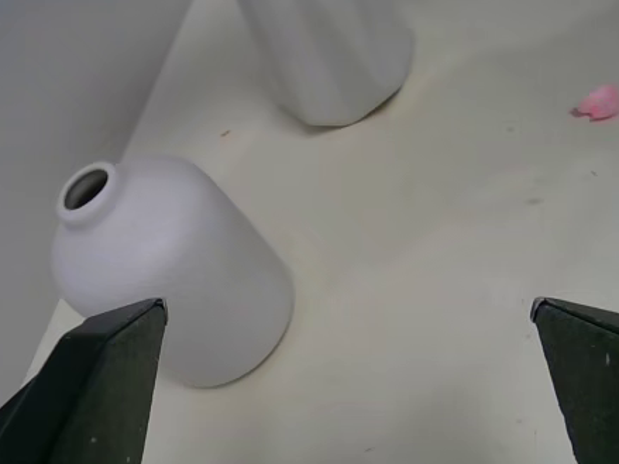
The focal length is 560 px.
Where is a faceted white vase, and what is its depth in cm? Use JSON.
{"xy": [147, 230], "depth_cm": 19.1}
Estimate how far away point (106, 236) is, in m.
0.187
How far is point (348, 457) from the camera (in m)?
0.205
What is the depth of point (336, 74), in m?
0.276
